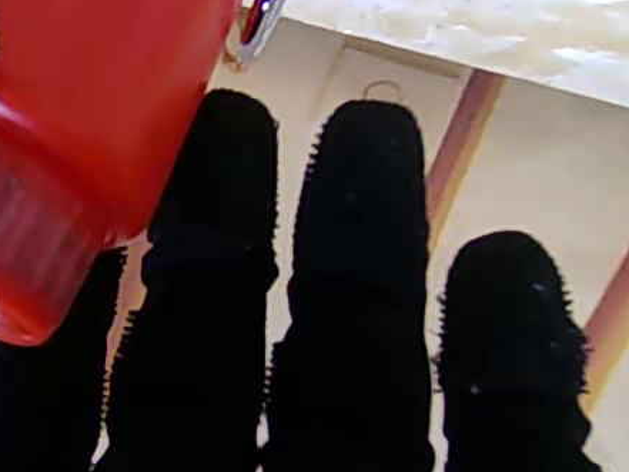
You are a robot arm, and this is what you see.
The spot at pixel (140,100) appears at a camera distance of 4.1 in.
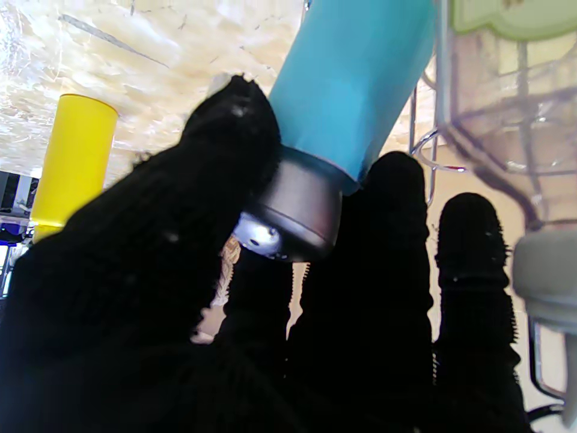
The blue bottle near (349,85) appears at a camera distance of 3.9 in.
